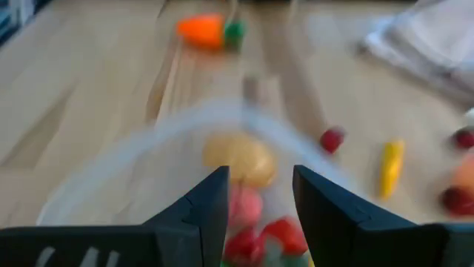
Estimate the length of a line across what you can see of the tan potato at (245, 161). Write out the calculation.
Physical span ≈ 5.6 cm
Opposite edges: (209, 138), (272, 179)
Apparent span = sqrt((272 - 209)^2 + (179 - 138)^2) = 75 px
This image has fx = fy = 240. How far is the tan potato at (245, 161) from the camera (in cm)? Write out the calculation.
Distance = focal length * physical span / apparent span = 240 * 5.6 / 75 = 17.9 cm
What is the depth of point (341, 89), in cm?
28.4
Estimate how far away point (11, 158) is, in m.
0.209
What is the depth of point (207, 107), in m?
0.258
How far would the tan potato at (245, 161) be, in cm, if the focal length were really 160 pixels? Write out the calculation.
Distance = focal length * physical span / apparent span = 160 * 5.6 / 75 = 11.9 cm
